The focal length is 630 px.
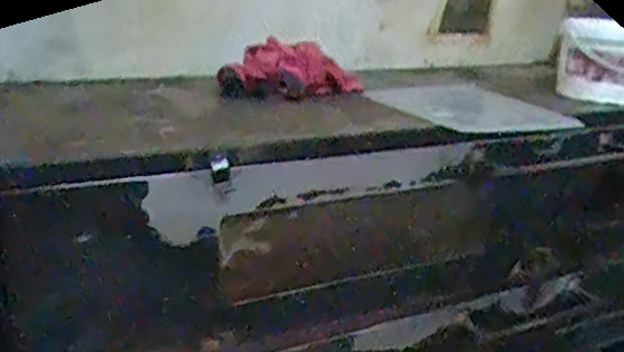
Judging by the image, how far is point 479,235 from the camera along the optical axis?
125.1 centimetres

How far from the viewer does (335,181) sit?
103.7cm

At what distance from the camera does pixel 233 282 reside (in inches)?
39.34

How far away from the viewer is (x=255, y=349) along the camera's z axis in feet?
3.526

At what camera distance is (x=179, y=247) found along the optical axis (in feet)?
2.963

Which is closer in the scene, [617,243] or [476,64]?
[617,243]

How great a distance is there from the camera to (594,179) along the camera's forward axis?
4.468ft

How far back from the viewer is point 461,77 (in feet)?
5.725

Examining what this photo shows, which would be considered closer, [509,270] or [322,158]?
[322,158]

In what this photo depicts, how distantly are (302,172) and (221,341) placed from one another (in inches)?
12.28

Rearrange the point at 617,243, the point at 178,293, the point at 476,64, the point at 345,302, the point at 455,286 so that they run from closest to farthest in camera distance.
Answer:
the point at 178,293 < the point at 345,302 < the point at 455,286 < the point at 617,243 < the point at 476,64

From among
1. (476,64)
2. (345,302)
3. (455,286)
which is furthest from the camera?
(476,64)

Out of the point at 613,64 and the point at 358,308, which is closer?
the point at 358,308

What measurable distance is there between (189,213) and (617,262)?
1.069 m

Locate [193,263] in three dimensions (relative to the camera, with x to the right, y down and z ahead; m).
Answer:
(-0.176, 0.130, 0.933)

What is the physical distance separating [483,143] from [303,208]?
1.222 feet

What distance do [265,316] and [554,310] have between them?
721 mm

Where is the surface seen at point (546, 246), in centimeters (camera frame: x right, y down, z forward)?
(50.4, 15.2, 135.5)

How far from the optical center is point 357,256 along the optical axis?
3.586 ft

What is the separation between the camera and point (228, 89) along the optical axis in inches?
46.69

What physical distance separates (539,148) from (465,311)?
0.366 m

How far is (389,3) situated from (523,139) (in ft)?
1.829

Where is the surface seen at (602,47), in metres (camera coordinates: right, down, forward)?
(0.593, -0.263, 1.288)
